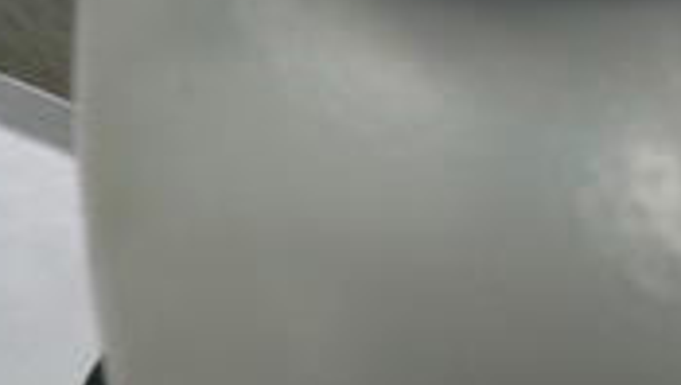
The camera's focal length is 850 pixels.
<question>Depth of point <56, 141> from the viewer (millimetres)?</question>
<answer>309</answer>
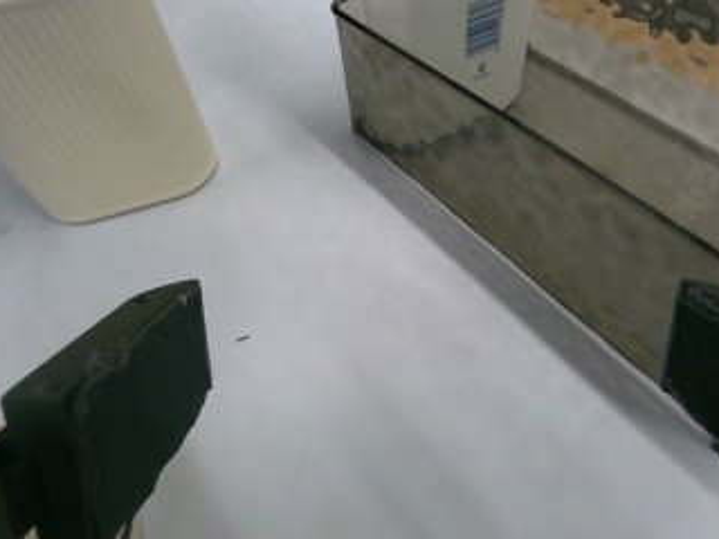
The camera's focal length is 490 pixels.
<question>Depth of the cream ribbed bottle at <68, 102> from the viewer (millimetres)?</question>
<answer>223</answer>
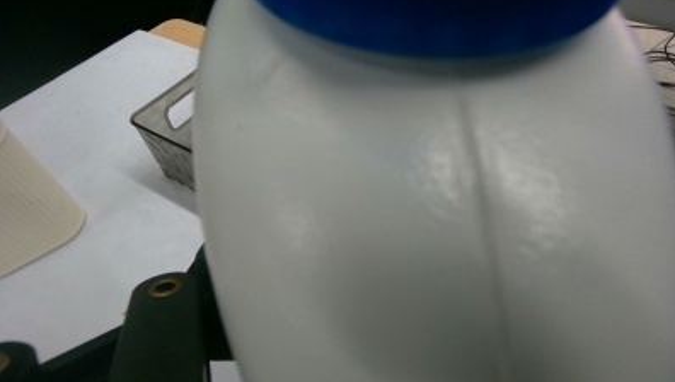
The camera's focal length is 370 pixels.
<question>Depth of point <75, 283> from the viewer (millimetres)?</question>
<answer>315</answer>
